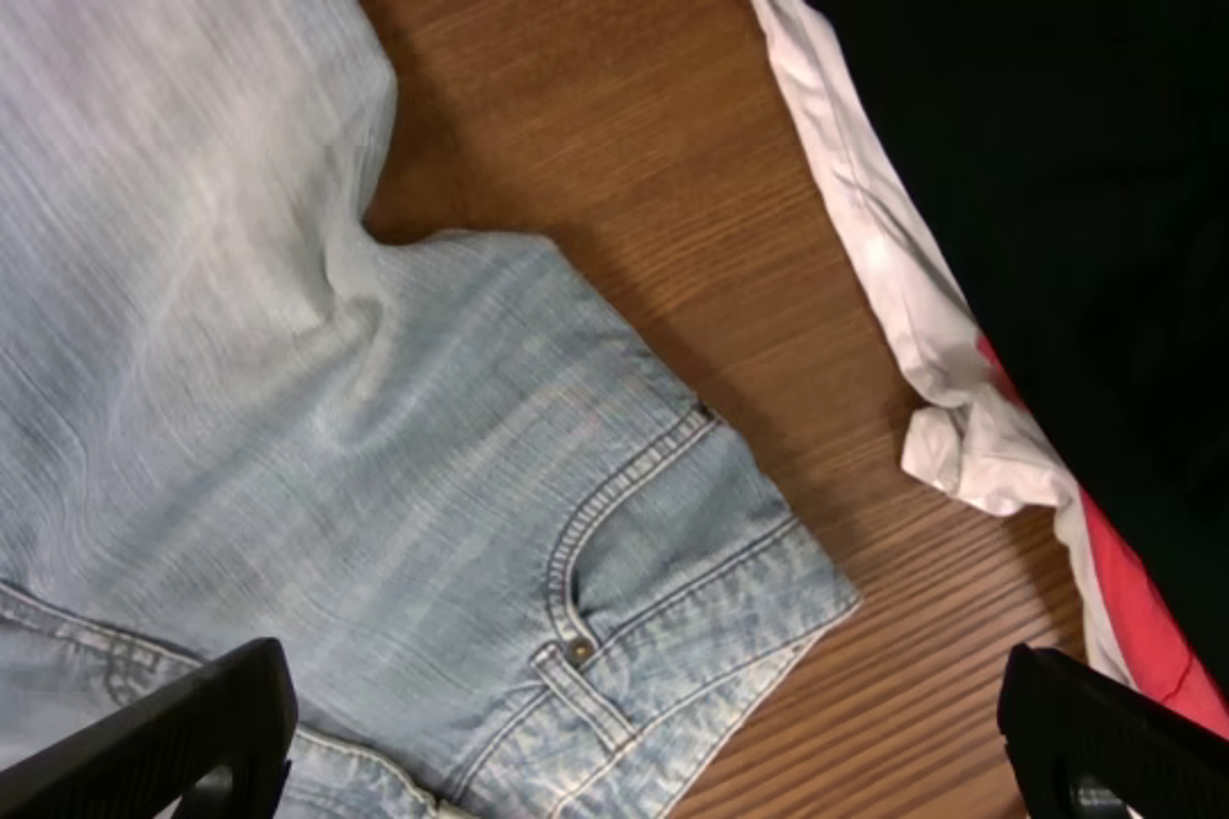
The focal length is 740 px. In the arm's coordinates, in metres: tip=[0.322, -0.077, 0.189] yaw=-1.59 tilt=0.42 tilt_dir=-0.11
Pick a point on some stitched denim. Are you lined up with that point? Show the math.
Stitched denim: pixel (333, 442)
Going straight down, the gripper lands at: (643, 491)
Error right in the image: about -0.123 m
Error up in the image: about 0.019 m
Image right, in the arm's axes = (cos(yaw), sin(yaw)) = (cos(-1.59), sin(-1.59)) = (-0.019, -1.000)
Image up, in the arm's axes = (-sin(yaw), cos(yaw)) = (1.000, -0.019)
Move = error right * image right + error up * image up = -0.123 * (-0.019, -1.000) + 0.019 * (1.000, -0.019) = (0.021, 0.123) m
Goal = tip + move = (0.322, -0.077) + (0.021, 0.123) = (0.343, 0.046) m
Length of the move = sqrt(0.021^2 + 0.123^2) = 0.125 m
Lined up (within 0.02 m)? 0.125 >= 0.02, so no
